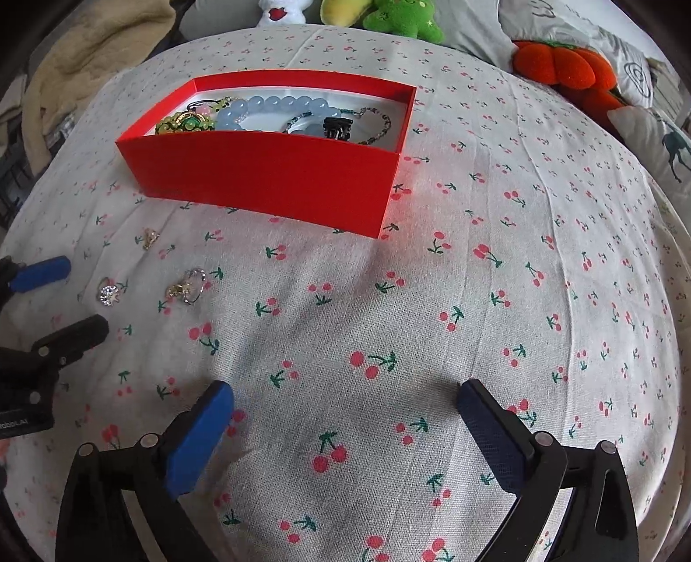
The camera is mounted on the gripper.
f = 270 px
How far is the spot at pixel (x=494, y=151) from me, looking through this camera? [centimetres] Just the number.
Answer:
19.3
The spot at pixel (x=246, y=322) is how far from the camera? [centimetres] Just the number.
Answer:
11.5
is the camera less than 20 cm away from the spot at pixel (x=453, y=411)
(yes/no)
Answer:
yes
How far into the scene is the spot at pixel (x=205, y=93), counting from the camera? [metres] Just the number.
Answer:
0.158
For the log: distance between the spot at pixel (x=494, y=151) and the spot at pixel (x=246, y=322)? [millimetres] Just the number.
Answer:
235
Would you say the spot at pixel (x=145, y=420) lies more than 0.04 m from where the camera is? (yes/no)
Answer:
yes
